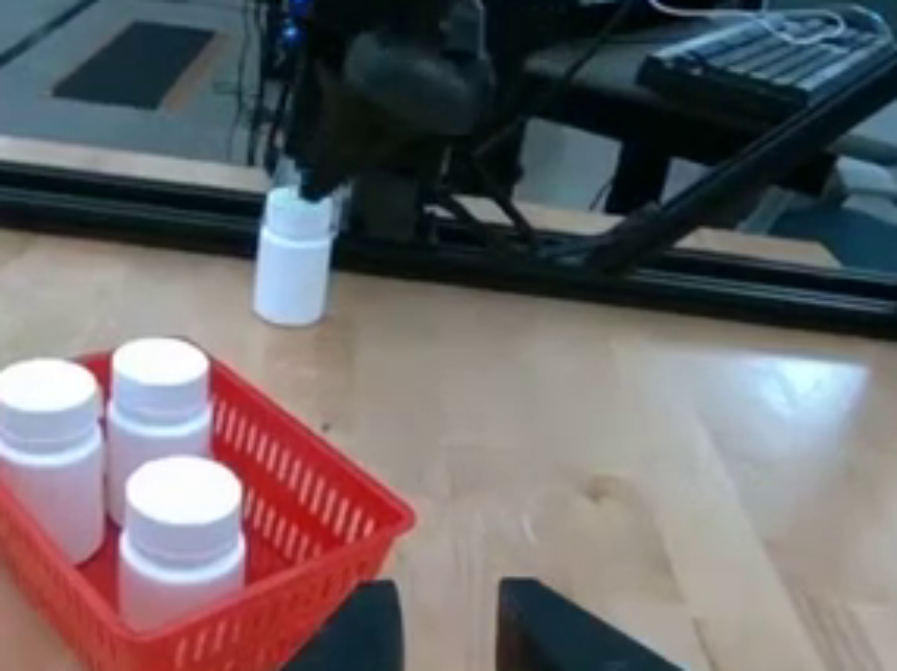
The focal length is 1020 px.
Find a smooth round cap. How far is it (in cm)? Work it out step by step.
Position in the image: (161, 365)
Edges: (114, 380), (208, 380)
Size in the image = 208 − 114 = 94 px
True size ≈ 3.4 cm
Distance from the camera = focal length × true size ÷ size in the image = 1020 × 3.4 ÷ 94 = 36.9 cm
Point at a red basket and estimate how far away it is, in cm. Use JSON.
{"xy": [327, 518], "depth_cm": 38.0}
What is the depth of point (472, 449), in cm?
49.4
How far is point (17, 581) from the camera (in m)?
0.379
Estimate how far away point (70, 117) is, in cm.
314.4
